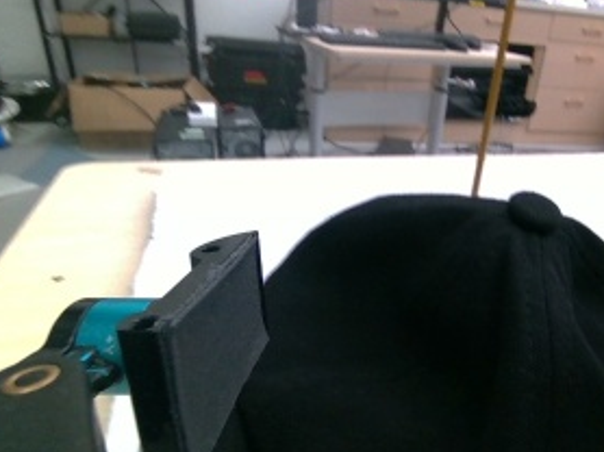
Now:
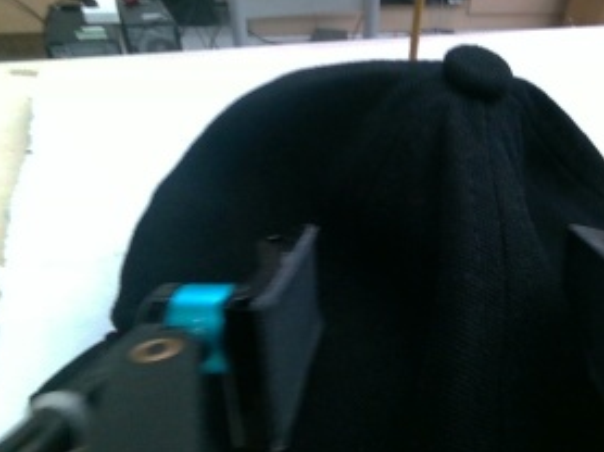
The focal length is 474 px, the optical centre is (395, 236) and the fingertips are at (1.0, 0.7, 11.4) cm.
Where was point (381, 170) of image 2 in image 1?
[449, 283]
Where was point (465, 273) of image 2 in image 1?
[520, 367]
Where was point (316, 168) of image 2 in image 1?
[394, 276]
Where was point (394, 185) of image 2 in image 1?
[459, 296]
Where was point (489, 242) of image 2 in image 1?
[540, 345]
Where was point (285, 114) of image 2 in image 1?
[373, 230]
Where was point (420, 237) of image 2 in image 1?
[480, 343]
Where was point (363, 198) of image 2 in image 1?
[433, 305]
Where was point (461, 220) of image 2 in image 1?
[518, 327]
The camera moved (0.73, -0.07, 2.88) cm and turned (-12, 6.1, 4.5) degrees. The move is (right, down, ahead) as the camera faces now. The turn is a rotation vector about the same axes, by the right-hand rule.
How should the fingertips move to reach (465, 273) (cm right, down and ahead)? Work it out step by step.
Match in image 1: (520, 367)
Lens distortion: small, but the shift is too small to rely on once the turn is undone
Estimated depth: about 11.4 cm
Right of the camera = (x - centre x) * depth / focal length = (465 - 395) * 11.4 / 474 = 1.7 cm
Down from the camera = (y - centre y) * depth / focal length = (273 - 236) * 11.4 / 474 = 0.9 cm
From the fingertips = (right, down, depth) - fingertips = (1.7, 0.9, 11.4) - (1.0, 0.7, 11.4) = (0.7, 0.2, 0.0) cm
Between the fingers? yes
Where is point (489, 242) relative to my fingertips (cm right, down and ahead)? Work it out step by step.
Match in image 1: (540, 345)
Lens distortion: small
Without the rotation = (540, 345) rotated by (12, -6.1, -4.5) degrees = (487, 233)
Shift in y = 233 - 242 = -9 px, too small to triangulate
Estimated depth: about 11.3 cm
Right of the camera = (x - centre x) * depth / focal length = (489 - 395) * 11.3 / 474 = 2.2 cm
Down from the camera = (y - centre y) * depth / focal length = (242 - 236) * 11.3 / 474 = 0.1 cm
From the fingertips = (right, down, depth) - fingertips = (2.2, 0.1, 11.3) - (1.0, 0.7, 11.4) = (1.2, -0.6, -0.1) cm
Between the fingers? yes
